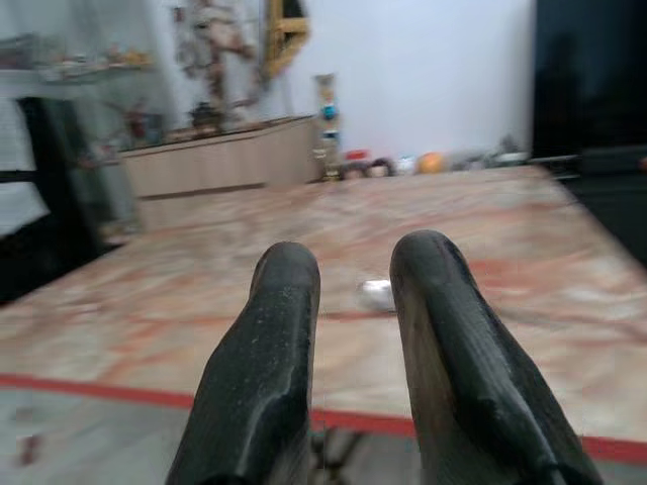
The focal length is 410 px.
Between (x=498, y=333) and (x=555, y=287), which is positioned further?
(x=555, y=287)

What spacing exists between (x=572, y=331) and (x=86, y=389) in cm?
48.8

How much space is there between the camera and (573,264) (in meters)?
0.50

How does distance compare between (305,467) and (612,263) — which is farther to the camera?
(612,263)

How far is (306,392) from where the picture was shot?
0.06 m

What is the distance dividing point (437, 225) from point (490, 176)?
358 mm

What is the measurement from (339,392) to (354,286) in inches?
7.80

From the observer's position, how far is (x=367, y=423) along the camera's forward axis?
32.4 centimetres

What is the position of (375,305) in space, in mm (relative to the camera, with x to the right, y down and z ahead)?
(56, 77, 465)

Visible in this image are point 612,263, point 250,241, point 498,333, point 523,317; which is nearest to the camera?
point 498,333

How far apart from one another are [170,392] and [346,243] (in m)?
0.39

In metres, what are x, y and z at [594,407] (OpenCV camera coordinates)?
(0.192, 0.122, 0.290)

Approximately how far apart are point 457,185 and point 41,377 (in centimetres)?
85.2

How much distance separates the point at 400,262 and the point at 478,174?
1004 millimetres

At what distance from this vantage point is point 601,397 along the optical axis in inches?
11.73

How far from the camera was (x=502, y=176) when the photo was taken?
38.16 inches

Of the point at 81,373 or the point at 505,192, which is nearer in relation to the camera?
the point at 81,373

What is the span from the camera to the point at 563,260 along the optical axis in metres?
0.52

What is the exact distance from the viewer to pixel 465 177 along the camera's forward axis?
1021 mm

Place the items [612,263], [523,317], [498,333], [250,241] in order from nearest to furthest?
[498,333]
[523,317]
[612,263]
[250,241]

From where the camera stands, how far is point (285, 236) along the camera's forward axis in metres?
0.78

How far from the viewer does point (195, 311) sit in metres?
0.54

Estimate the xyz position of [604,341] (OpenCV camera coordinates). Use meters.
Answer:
(0.245, 0.092, 0.357)
